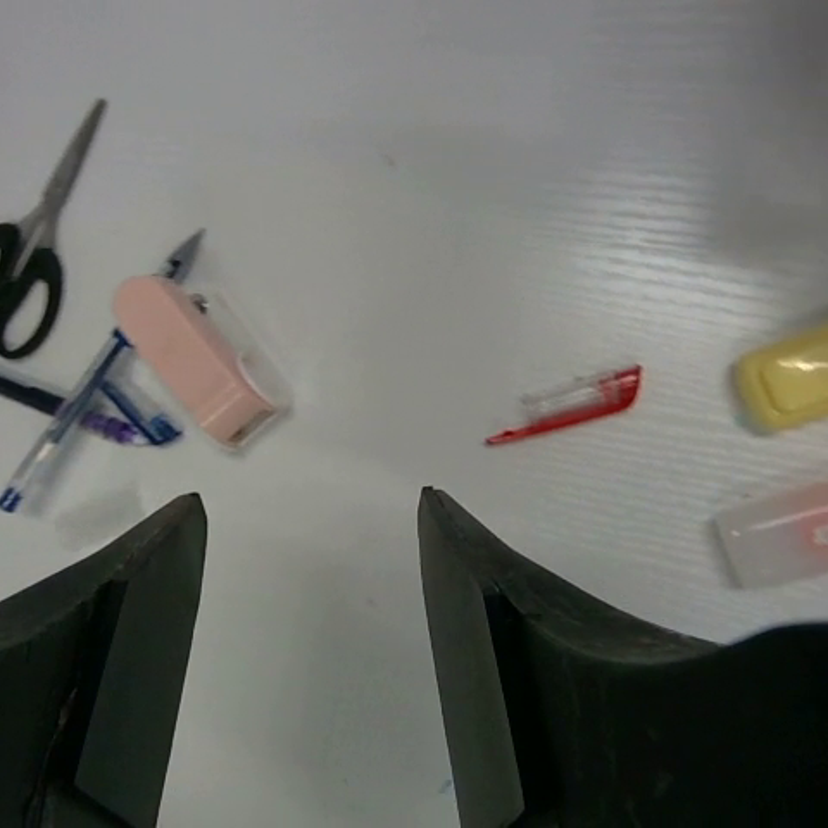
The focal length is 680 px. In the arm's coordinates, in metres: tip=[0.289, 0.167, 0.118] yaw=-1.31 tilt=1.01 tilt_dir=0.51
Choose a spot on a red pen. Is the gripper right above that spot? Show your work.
Red pen: pixel (594, 397)
Spot straight below the gripper: (418, 495)
Gap right in the image ≈ 0.057 m
Gap up in the image ≈ 0.029 m
Image right, in the arm's axes = (cos(yaw), sin(yaw)) = (cos(-1.31), sin(-1.31)) = (0.258, -0.966)
Image up, in the arm's axes = (-sin(yaw), cos(yaw)) = (0.966, 0.258)
Move = gap right × image right + gap up × image up = 0.057 × (0.258, -0.966) + 0.029 × (0.966, 0.258) = (0.043, -0.048) m
Target = tip + move = (0.289, 0.167) + (0.043, -0.048) = (0.332, 0.119) m
Length of the move = √(0.043² + (-0.048)²) = 0.064 m
Lined up (within 0.02 m)? 0.064 ≥ 0.02, so no
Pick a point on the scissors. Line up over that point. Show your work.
Scissors: pixel (23, 245)
Spot straight below the gripper: (418, 495)
Gap right in the image ≈ -0.170 m
Gap up in the image ≈ 0.107 m
Image right, in the arm's axes = (cos(yaw), sin(yaw)) = (cos(-1.31), sin(-1.31)) = (0.258, -0.966)
Image up, in the arm's axes = (-sin(yaw), cos(yaw)) = (0.966, 0.258)
Move = gap right × image right + gap up × image up = -0.170 × (0.258, -0.966) + 0.107 × (0.966, 0.258) = (0.060, 0.192) m
Target = tip + move = (0.289, 0.167) + (0.060, 0.192) = (0.349, 0.359) m
Length of the move = √(0.060² + 0.192²) = 0.201 m
Lined up before the move (within 0.02 m)? 0.201 ≥ 0.02, so no
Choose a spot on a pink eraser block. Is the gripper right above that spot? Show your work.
Pink eraser block: pixel (176, 337)
Spot straight below the gripper: (418, 495)
Gap right in the image ≈ -0.069 m
Gap up in the image ≈ 0.053 m
Image right, in the arm's axes = (cos(yaw), sin(yaw)) = (cos(-1.31), sin(-1.31)) = (0.258, -0.966)
Image up, in the arm's axes = (-sin(yaw), cos(yaw)) = (0.966, 0.258)
Move = gap right × image right + gap up × image up = -0.069 × (0.258, -0.966) + 0.053 × (0.966, 0.258) = (0.033, 0.080) m
Target = tip + move = (0.289, 0.167) + (0.033, 0.080) = (0.322, 0.247) m
Length of the move = √(0.033² + 0.080²) = 0.087 m
Lined up (within 0.02 m)? 0.087 ≥ 0.02, so no
